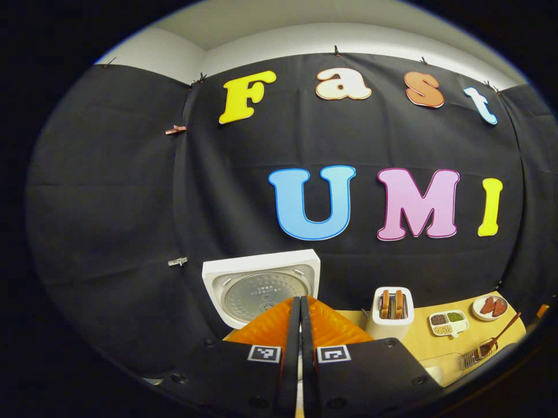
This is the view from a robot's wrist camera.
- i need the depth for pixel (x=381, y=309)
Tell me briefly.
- The photo places pixel (x=381, y=309) at a depth of 39.2 cm.
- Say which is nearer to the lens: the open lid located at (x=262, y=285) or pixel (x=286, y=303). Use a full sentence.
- Of the two, the open lid located at (x=262, y=285) and pixel (x=286, y=303), the one nearest the camera is pixel (x=286, y=303).
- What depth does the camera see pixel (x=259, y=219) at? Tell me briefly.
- Looking through the camera, pixel (x=259, y=219) is about 74.7 cm away.
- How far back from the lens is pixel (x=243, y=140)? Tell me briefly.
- Pixel (x=243, y=140) has a depth from the camera of 74.6 cm.
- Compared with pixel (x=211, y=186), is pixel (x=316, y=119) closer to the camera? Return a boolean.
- True
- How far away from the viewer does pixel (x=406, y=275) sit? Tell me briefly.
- Pixel (x=406, y=275) appears at a camera distance of 53.4 cm.
